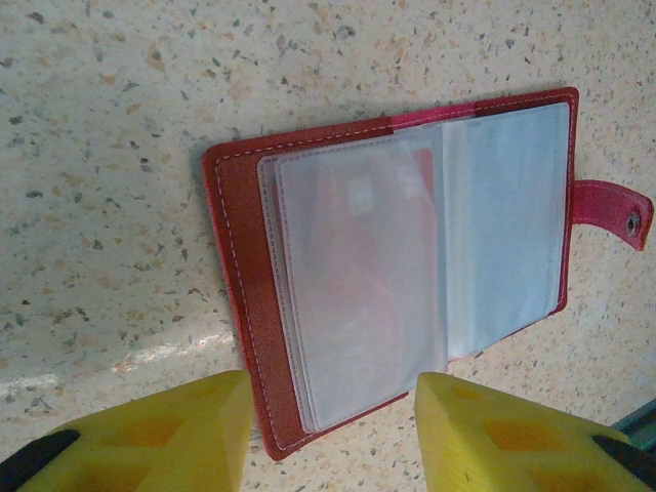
What depth does the camera see the spot at (229,241) at?
[A] 107 mm
[B] 74 mm
Answer:
A
what is distance of the spot at (402,341) to the camera
[A] 140 mm
[B] 93 mm
Answer:
A
When you look at this picture and think about how far things are from the camera, which would you say is nearer, the spot at (642,294) or the spot at (451,147)?
[A] the spot at (451,147)
[B] the spot at (642,294)
Answer:
A
Could you work out the distance between the spot at (642,294) and the spot at (398,150)?
[A] 154 mm
[B] 346 mm
[C] 231 mm
Answer:
C
